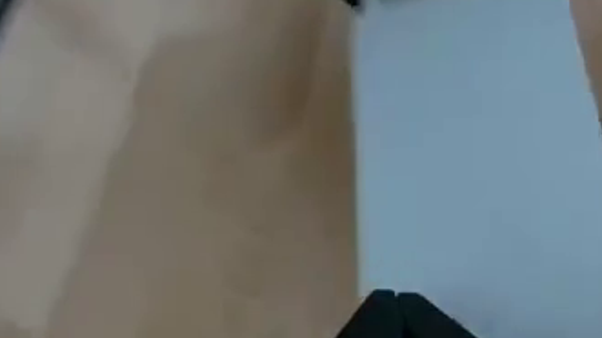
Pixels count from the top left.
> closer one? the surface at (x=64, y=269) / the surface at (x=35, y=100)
The surface at (x=64, y=269).
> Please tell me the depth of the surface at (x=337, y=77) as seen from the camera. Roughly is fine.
Approximately 219 mm.
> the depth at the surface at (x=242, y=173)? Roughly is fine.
Approximately 216 mm.
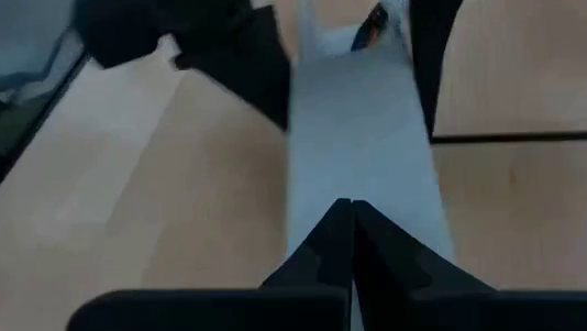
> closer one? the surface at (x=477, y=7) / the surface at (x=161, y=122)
The surface at (x=477, y=7).
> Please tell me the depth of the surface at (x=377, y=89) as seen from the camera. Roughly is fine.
Approximately 127 mm.
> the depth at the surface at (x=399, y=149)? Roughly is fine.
Approximately 112 mm.
